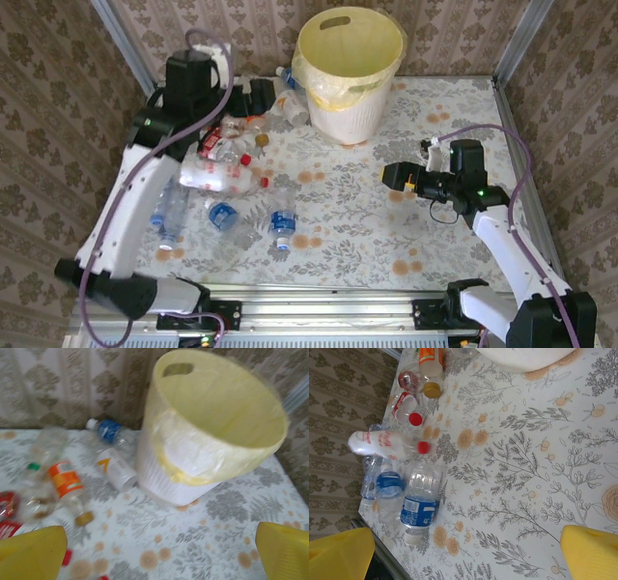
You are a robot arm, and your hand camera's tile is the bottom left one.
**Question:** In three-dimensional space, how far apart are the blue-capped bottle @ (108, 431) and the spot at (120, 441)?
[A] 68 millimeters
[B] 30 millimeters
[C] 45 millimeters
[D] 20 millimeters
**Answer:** C

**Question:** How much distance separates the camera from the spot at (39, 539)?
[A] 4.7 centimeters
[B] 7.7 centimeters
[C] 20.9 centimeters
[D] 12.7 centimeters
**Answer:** B

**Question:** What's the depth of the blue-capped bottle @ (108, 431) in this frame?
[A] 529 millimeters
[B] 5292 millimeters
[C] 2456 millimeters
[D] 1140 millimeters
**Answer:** A

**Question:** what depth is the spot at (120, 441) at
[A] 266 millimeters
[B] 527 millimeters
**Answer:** B

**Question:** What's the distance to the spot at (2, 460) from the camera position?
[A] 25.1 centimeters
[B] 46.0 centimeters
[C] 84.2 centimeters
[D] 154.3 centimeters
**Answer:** B

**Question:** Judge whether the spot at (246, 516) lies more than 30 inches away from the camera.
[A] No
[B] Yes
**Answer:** A

